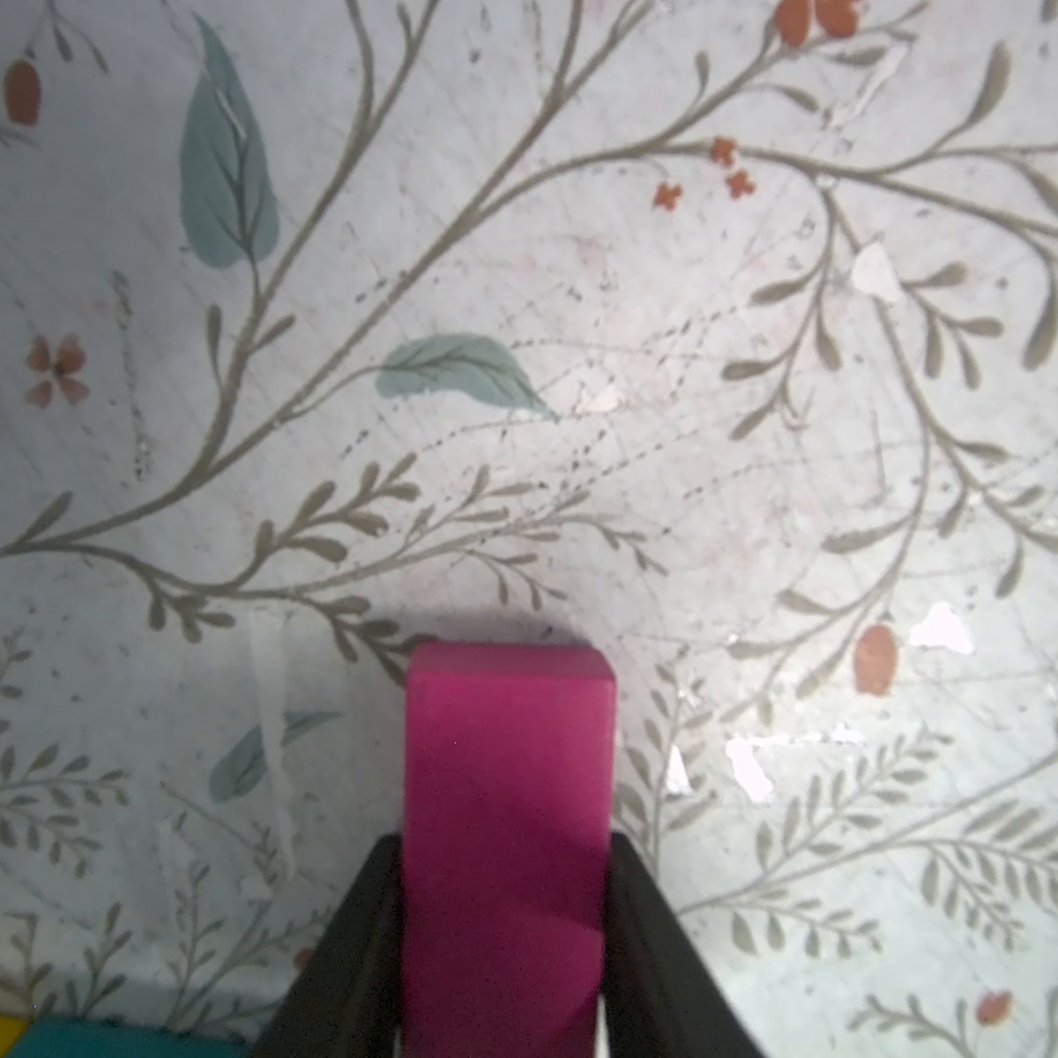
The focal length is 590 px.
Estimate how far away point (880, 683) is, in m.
0.095
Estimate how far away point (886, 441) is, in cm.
9.1
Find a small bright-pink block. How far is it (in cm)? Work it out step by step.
Location: (511, 711)
Opposite edges: (403, 849), (608, 856)
Size in pixels = √((608 − 403)² + (856 − 849)²) = 205 px
True size ≈ 2.8 cm
Distance = focal length × true size ÷ size in pixels = 590 × 2.8 ÷ 205 = 8.1 cm
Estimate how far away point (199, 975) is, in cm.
9.9
